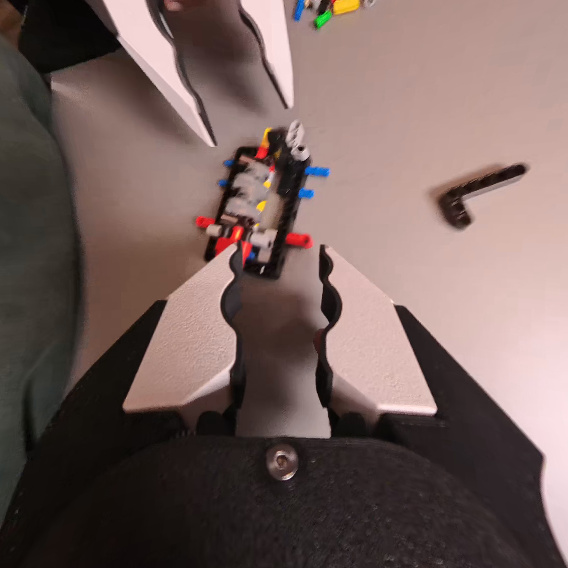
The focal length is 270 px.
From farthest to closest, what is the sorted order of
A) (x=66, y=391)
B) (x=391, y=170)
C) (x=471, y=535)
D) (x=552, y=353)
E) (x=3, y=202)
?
(x=66, y=391)
(x=3, y=202)
(x=391, y=170)
(x=552, y=353)
(x=471, y=535)

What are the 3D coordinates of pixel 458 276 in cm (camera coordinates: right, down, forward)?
(9.4, -0.5, 14.8)

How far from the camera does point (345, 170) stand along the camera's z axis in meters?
0.174

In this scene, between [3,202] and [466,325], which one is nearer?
[466,325]

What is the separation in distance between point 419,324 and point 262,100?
0.201 m

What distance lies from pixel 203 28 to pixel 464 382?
0.319 meters

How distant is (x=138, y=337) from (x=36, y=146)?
0.855 ft

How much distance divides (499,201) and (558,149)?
37 mm

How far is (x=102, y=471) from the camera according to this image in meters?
0.053

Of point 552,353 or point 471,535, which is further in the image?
point 552,353

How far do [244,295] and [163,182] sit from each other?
12.4 centimetres

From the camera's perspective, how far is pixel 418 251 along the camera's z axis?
155 mm

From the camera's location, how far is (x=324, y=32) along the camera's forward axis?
7.45 inches

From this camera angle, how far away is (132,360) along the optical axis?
7.3 centimetres

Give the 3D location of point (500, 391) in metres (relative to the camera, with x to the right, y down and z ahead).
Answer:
(0.107, 0.052, 0.137)

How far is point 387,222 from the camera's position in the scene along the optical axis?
16.2 centimetres

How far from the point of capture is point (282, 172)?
0.617ft

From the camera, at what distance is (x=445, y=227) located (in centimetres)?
15.2

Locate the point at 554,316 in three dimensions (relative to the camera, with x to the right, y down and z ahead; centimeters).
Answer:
(13.1, 1.5, 13.3)

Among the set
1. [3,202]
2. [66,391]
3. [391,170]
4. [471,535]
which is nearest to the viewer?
[471,535]

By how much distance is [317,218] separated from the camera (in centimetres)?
17.7

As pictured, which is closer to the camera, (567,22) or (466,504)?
(466,504)

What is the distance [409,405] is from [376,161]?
15.1 cm
